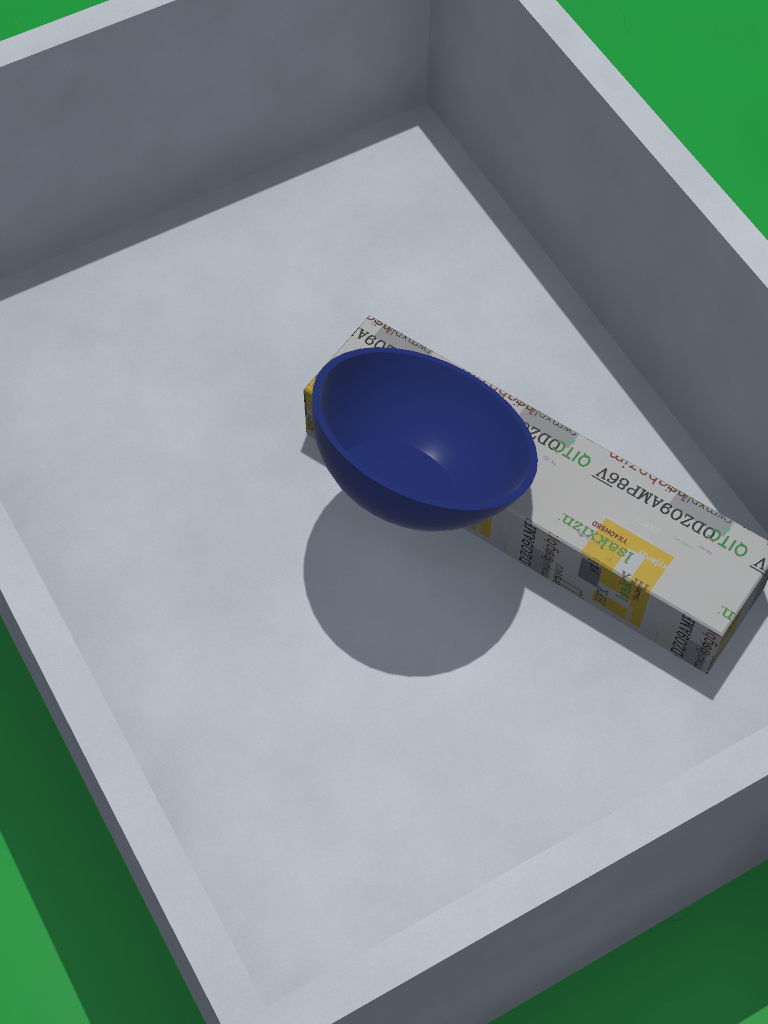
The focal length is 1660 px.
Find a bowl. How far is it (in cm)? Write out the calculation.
Position in the image: (419, 439)
Edge pixels: (312, 389), (522, 494)
Span in pixels = sqrt((522 - 312)^2 + (494 - 389)^2) = 235 px
Physical span: about 8.6 cm
Depth = focal length * physical span / span in pixels = 1660 * 8.6 / 235 = 60.7 cm
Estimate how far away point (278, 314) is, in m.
0.733
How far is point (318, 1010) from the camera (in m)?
0.463
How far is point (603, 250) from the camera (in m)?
0.698
